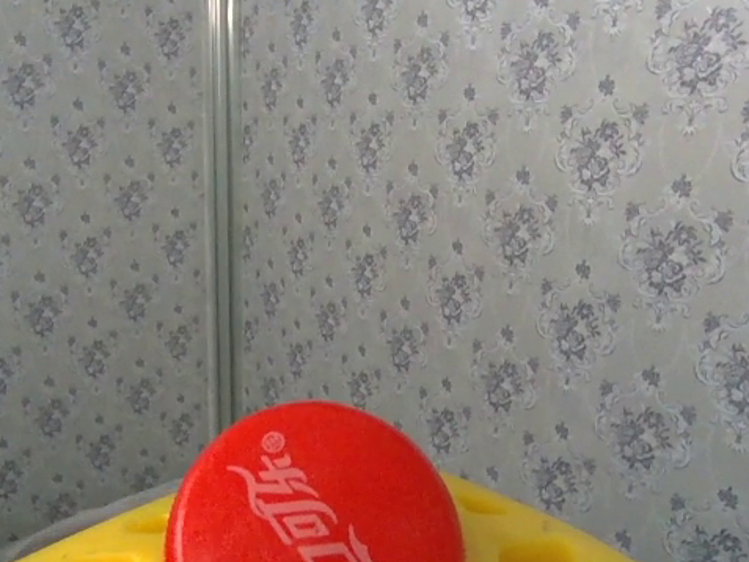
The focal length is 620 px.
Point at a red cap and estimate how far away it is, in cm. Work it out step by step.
Pixel: (316, 545)
Opposite edges: (167, 534), (460, 534)
Apparent span = 460 - 167 = 293 px
Actual span ≈ 2.9 cm
Distance from the camera = focal length * actual span / apparent span = 620 * 2.9 / 293 = 6.1 cm
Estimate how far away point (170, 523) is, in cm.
6.1
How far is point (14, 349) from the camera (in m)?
0.708
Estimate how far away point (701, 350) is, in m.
0.394
